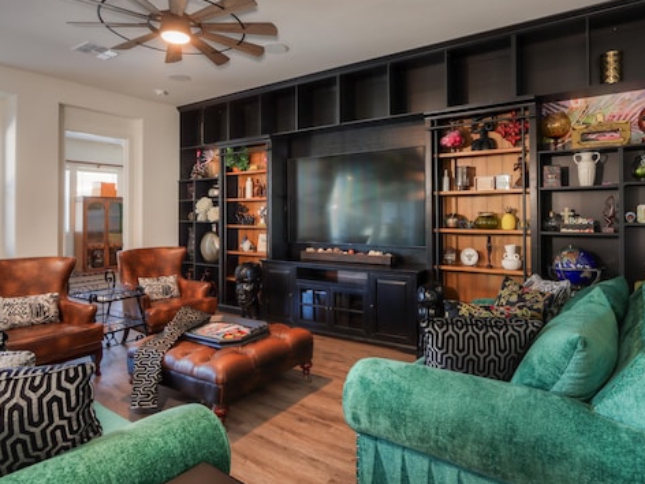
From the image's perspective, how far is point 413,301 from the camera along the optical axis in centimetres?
403

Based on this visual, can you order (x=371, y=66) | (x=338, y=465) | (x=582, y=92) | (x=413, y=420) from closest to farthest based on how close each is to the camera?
(x=413, y=420), (x=338, y=465), (x=582, y=92), (x=371, y=66)

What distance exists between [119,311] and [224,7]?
15.3ft

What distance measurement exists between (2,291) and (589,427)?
13.0ft

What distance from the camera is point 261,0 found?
3128 mm

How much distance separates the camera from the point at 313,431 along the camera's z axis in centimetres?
253

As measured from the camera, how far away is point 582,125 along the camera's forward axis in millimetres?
3620

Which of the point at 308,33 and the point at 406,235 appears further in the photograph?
the point at 406,235

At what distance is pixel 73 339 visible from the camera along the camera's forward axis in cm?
313

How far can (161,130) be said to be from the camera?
6017 millimetres

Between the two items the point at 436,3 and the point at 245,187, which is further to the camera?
the point at 245,187

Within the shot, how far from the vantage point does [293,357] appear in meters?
3.03

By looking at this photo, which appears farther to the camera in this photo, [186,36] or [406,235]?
[406,235]

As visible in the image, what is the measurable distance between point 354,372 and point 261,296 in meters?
3.42

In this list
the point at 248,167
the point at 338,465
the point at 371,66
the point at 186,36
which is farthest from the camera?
the point at 248,167

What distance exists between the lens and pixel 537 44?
150 inches

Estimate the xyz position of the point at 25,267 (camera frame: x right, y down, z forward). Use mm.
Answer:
(-2476, 208, 3564)

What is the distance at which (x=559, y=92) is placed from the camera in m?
3.52

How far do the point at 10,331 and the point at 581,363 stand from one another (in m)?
3.58

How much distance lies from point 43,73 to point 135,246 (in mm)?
2297

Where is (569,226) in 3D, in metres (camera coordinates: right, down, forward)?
(2.02, -0.13, 3.56)

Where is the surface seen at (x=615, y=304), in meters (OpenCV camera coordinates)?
(1.45, 0.31, 2.17)

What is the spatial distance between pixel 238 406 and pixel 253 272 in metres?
2.34
